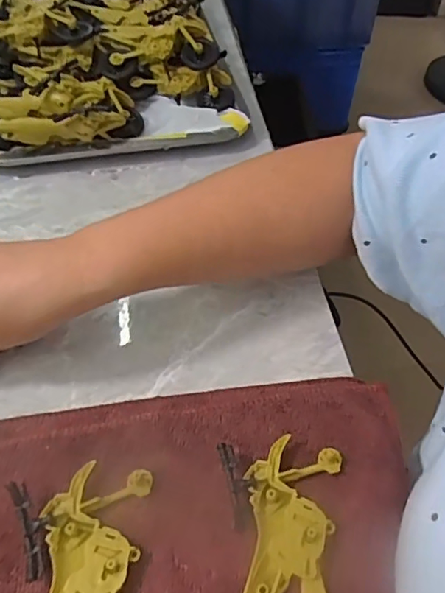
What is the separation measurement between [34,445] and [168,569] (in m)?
0.11

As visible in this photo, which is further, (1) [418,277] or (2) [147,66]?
(2) [147,66]

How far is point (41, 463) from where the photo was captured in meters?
0.32

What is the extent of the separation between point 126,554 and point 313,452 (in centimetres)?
11.6

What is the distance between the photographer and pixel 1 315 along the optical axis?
1.035ft

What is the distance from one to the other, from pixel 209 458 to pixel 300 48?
119.3 centimetres

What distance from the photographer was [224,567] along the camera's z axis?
0.942 feet

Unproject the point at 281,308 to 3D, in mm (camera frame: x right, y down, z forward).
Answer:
(47, 8, 400)

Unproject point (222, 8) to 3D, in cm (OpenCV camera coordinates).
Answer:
(0.3, -40.8, 74.3)

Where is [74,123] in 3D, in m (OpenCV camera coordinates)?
(-0.123, -0.149, 0.468)

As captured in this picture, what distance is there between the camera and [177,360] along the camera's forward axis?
0.38m

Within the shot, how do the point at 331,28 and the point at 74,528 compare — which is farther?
the point at 331,28

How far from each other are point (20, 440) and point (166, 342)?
0.359 ft

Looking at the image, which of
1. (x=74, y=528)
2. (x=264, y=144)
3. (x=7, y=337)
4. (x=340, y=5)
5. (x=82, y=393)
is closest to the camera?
(x=74, y=528)

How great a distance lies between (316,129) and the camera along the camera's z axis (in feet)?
4.42

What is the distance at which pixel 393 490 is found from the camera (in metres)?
0.30

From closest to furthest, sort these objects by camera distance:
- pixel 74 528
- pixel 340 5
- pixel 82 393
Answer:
1. pixel 74 528
2. pixel 82 393
3. pixel 340 5

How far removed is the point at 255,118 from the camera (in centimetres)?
57.1

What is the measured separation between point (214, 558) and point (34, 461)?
0.12 meters

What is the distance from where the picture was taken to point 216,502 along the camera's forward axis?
308 mm

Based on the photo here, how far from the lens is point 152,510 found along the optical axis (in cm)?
30.4

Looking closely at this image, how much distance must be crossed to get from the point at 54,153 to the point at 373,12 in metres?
1.09
